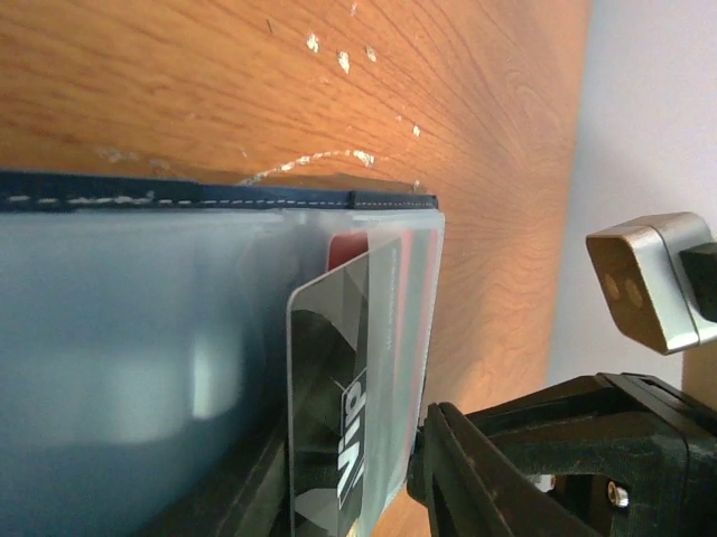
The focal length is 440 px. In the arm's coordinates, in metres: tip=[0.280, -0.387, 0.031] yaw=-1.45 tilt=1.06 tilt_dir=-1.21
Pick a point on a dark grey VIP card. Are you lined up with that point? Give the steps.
Dark grey VIP card: pixel (337, 425)
Where the gripper would land, going straight down: (338, 422)
Error right in the picture ≈ 0.000 m
Error up in the picture ≈ 0.000 m
Picture right, in the arm's axes = (cos(yaw), sin(yaw)) = (cos(-1.45), sin(-1.45)) = (0.121, -0.993)
Picture up, in the arm's axes = (-sin(yaw), cos(yaw)) = (0.993, 0.121)
Move = error right · picture right + error up · picture up = 0.000 · (0.121, -0.993) + 0.000 · (0.993, 0.121) = (0.000, 0.000) m
Target = tip + move = (0.280, -0.387) + (0.000, 0.000) = (0.280, -0.387) m
Distance to move = √(0.000² + 0.000²) = 0.000 m
Lined up (within 0.02 m)? 0.000 < 0.02, so yes
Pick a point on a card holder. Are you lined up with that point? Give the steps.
Card holder: pixel (136, 337)
Where the gripper would land, going straight down: (338, 422)
Error right in the picture ≈ -0.037 m
Error up in the picture ≈ 0.032 m
Picture right, in the arm's axes = (cos(yaw), sin(yaw)) = (cos(-1.45), sin(-1.45)) = (0.121, -0.993)
Picture up, in the arm's axes = (-sin(yaw), cos(yaw)) = (0.993, 0.121)
Move = error right · picture right + error up · picture up = -0.037 · (0.121, -0.993) + 0.032 · (0.993, 0.121) = (0.027, 0.041) m
Target = tip + move = (0.280, -0.387) + (0.027, 0.041) = (0.307, -0.346) m
Distance to move = √(0.027² + 0.041²) = 0.049 m
Lined up (within 0.02 m)? 0.049 ≥ 0.02, so no
